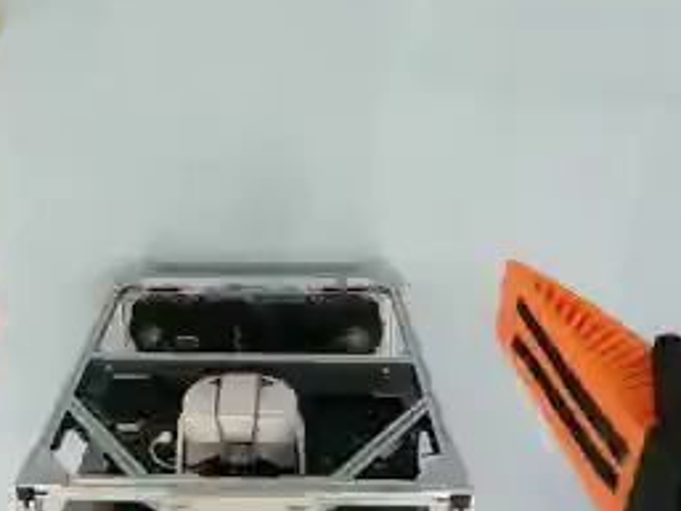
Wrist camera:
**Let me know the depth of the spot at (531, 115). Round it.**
1.2 m

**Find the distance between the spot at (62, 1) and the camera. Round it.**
1.0 m

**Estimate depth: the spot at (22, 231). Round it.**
1.2 m

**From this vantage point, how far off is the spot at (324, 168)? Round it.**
1.2 m

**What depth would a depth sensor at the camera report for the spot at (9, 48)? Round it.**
1.0 m

